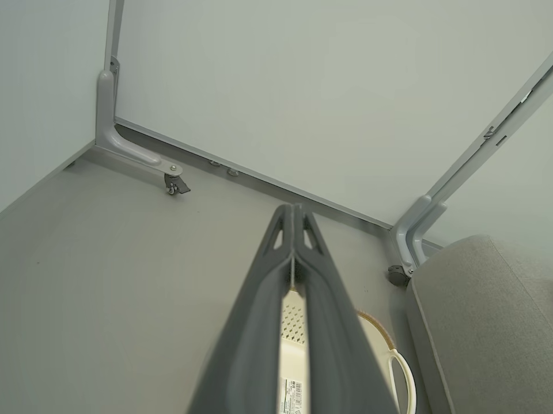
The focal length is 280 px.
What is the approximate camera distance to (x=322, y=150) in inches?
31.70

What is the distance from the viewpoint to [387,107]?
719 millimetres

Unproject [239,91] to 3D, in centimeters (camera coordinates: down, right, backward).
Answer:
(-29.4, -9.2, -71.1)

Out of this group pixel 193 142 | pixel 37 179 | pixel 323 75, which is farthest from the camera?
pixel 193 142

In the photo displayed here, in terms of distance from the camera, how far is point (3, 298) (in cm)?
45.4

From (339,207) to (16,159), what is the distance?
0.798 meters

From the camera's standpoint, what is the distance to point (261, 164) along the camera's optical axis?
84.3cm

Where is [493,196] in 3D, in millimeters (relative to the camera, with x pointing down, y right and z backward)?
(-34, 697, -871)

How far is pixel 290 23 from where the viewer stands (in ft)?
2.004

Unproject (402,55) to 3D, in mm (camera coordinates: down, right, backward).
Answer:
(-358, 297, -640)

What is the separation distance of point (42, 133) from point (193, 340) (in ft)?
1.491

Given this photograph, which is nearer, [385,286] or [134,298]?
[134,298]

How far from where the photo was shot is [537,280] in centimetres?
50.6

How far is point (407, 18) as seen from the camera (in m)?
0.592

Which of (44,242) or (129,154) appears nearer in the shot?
(44,242)

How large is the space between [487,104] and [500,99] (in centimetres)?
3.2

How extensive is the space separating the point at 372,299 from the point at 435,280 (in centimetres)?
18.8

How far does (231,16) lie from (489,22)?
0.577 m

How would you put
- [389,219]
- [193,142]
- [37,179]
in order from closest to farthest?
[37,179] < [193,142] < [389,219]

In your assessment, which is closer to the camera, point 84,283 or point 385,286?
point 84,283

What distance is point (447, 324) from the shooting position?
22.69 inches

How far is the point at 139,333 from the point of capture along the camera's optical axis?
50.2cm

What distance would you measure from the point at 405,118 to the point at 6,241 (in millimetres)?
924
